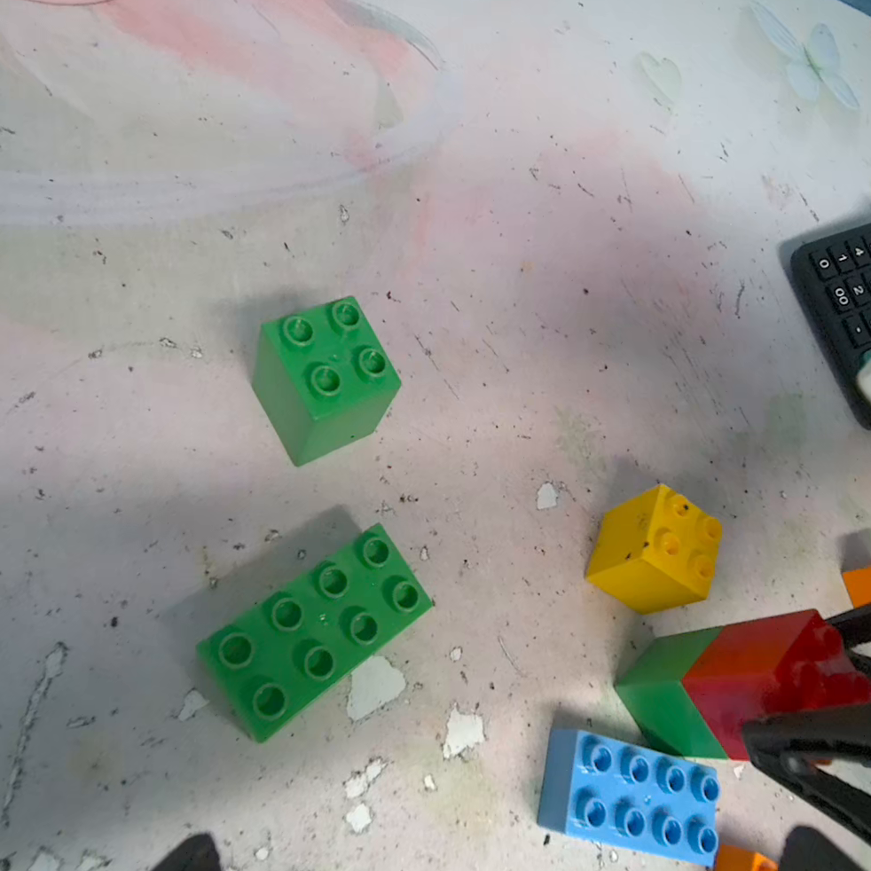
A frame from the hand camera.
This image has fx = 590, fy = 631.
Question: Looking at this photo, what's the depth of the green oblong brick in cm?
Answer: Around 17.7cm.

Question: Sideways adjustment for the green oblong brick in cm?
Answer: Left 5.5cm.

